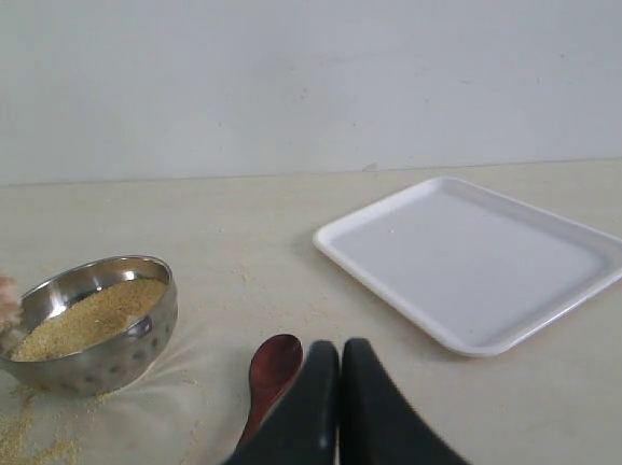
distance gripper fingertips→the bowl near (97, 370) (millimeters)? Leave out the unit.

315

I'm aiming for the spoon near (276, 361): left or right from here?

left

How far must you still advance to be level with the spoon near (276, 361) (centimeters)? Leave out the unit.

24.4

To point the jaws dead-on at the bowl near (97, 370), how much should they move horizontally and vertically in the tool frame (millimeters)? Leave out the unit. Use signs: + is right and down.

[-169, 149]

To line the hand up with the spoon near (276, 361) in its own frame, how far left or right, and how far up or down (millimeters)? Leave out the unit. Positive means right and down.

[-47, 158]

